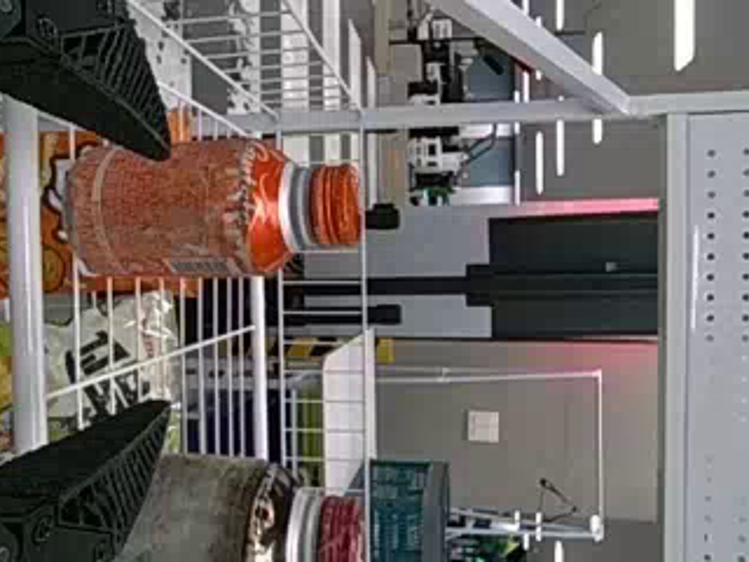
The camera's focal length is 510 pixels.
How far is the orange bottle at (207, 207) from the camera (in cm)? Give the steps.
Actual size ≈ 13.1 cm
Opposite edges: (66, 207), (359, 207)
Size in the image = 359 − 66 = 293 px
Distance from the camera = focal length × actual size / size in the image = 510 × 13.1 / 293 = 22.8 cm
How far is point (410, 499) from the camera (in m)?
1.267
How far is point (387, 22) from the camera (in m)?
6.338
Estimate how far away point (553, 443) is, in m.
1.978
